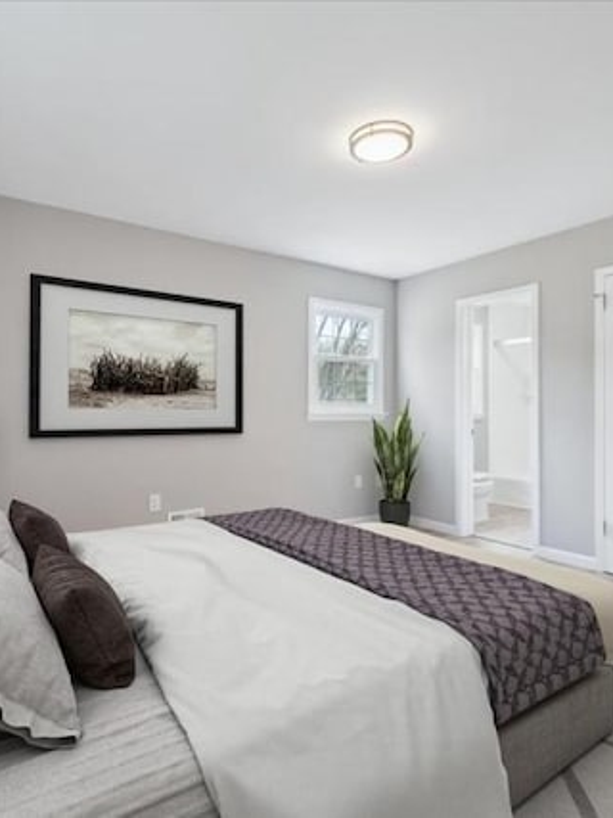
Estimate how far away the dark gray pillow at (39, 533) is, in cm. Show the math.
Opposite edges: (9, 503), (34, 561)
Real size ≈ 22.1 cm
Size in the image = √((34 − 9)² + (561 − 503)²) = 63 px
Focal length ≈ 510 px
Distance from the camera = focal length × real size / size in the image = 510 × 22.1 / 63 = 178.9 cm
